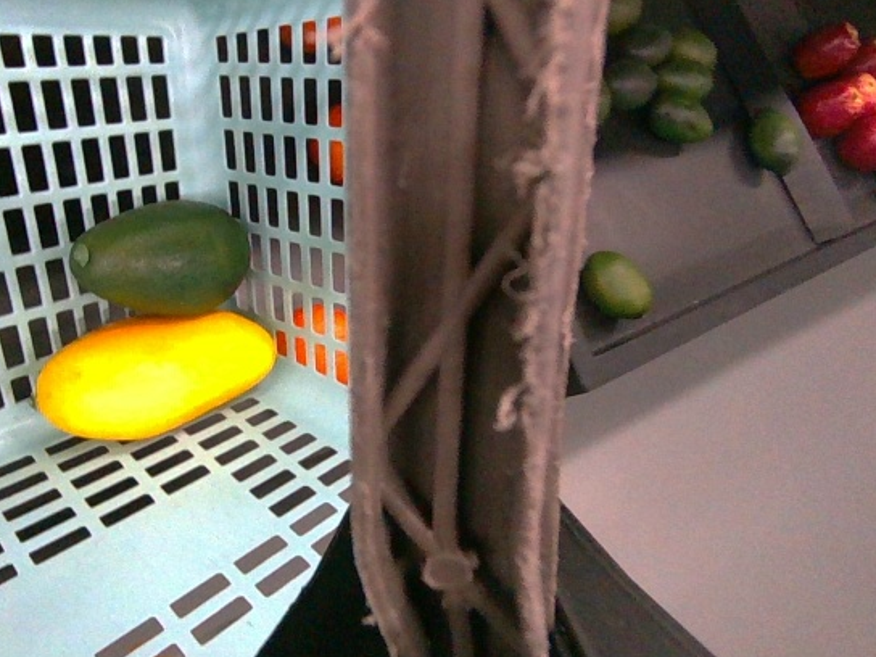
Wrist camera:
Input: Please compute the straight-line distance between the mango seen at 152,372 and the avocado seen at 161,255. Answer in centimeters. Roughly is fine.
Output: 5 cm
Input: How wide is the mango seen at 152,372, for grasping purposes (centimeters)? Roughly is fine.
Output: 5 cm
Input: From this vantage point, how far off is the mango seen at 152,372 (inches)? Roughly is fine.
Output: 12 in
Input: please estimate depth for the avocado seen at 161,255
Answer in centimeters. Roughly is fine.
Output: 29 cm
